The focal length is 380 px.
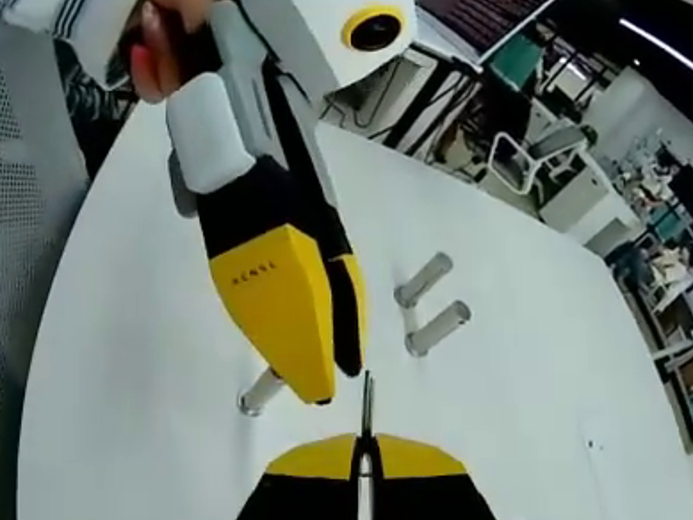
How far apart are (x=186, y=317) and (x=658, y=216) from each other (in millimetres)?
4066

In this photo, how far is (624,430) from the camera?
0.449 meters

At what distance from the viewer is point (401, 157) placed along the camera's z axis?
580 mm

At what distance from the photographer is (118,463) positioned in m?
0.160

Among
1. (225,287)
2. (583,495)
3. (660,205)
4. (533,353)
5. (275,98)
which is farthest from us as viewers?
(660,205)

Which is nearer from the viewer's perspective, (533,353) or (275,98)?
(275,98)

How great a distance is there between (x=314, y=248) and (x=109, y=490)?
18.0 centimetres

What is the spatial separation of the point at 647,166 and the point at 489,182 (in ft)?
9.787

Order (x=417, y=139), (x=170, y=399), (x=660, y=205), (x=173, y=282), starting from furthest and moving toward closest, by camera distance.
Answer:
1. (x=660, y=205)
2. (x=417, y=139)
3. (x=173, y=282)
4. (x=170, y=399)

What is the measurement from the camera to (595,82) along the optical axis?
4373mm

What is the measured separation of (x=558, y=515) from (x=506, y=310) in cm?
26.8

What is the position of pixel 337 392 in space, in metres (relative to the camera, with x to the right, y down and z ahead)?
(-0.006, 0.098, 0.267)

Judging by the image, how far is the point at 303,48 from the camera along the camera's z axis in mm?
133

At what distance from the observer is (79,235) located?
23.1 cm

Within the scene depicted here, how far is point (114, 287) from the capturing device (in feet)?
0.742

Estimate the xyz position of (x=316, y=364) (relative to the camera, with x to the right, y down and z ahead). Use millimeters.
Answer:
(-9, 30, 107)

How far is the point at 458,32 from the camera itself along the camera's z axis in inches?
22.47

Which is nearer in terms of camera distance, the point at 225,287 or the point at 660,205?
the point at 225,287

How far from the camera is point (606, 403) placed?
1.522ft

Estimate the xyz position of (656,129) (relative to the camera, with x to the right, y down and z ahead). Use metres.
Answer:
(4.436, -1.919, 3.810)

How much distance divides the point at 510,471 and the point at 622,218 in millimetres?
3619

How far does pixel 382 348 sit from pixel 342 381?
55 mm

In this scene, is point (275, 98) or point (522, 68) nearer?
point (275, 98)
